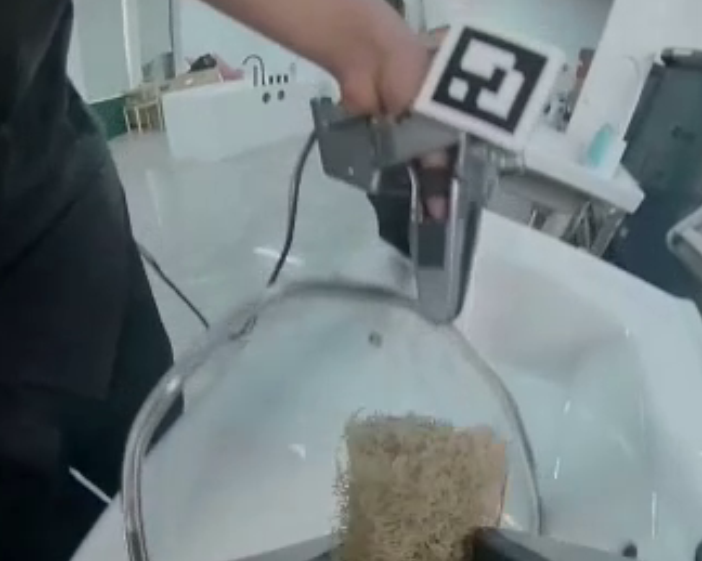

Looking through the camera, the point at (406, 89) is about 0.200 m away.
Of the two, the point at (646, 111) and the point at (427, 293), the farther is the point at (646, 111).
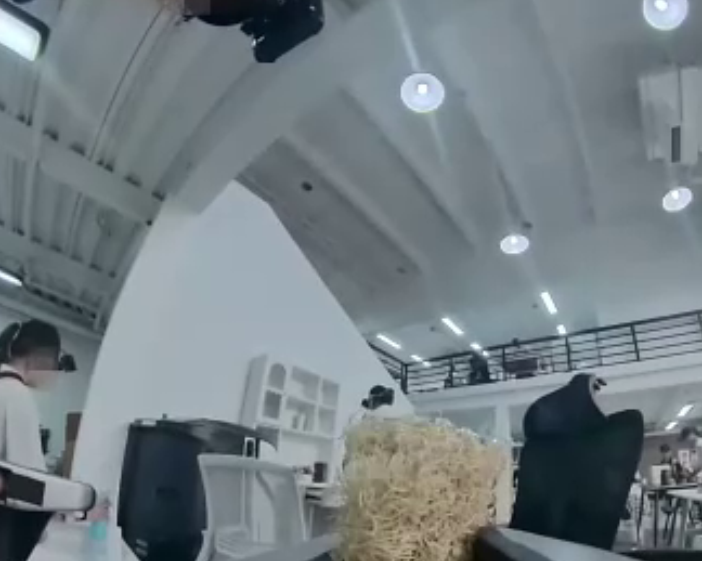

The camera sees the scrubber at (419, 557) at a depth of 0.070 m.
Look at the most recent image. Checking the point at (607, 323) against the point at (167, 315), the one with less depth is the point at (167, 315).
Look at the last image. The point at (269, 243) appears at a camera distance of 3.700 m.
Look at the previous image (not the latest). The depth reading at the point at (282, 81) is 3.401 m.
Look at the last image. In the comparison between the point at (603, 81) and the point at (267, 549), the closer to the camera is the point at (267, 549).
